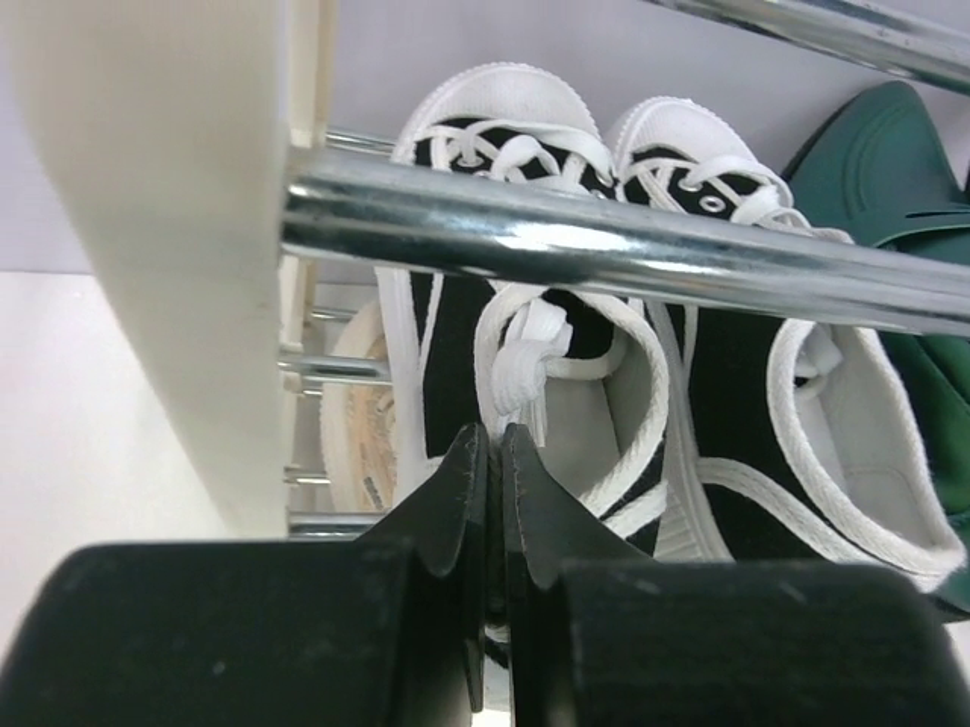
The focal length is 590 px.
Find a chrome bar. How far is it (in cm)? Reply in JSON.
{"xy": [358, 208], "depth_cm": 5.7}
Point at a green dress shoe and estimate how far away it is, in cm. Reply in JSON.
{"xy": [870, 177], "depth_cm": 28.3}
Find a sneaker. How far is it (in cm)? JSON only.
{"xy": [796, 458], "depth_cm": 16.1}
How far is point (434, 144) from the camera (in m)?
0.184
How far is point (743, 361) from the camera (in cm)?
18.2
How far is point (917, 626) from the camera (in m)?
0.031
